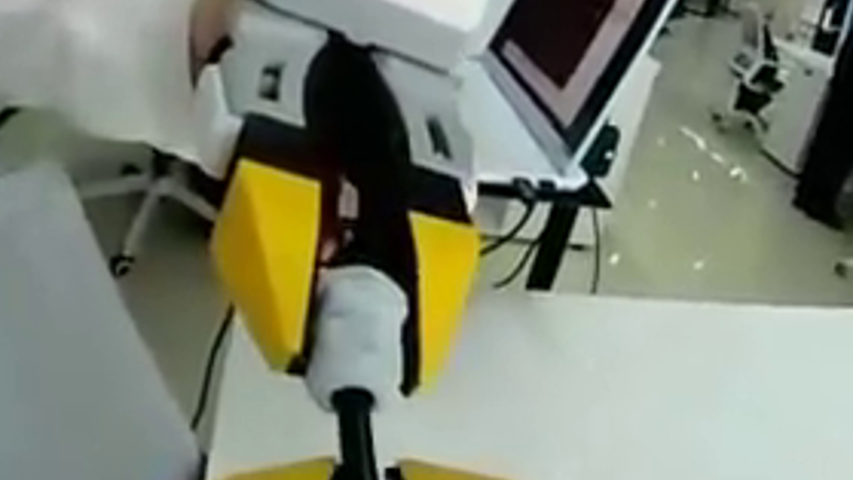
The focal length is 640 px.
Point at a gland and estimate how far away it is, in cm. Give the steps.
Position in the image: (353, 334)
Endpoints: (316, 337), (401, 343)
Size in pixels = sqrt((401 - 316)**2 + (343 - 337)**2) = 85 px
True size ~ 1.8 cm
Depth = focal length * true size / size in pixels = 640 * 1.8 / 85 = 13.6 cm
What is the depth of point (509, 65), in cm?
75.2
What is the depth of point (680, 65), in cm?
478.8
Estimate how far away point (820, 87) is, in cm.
321.4
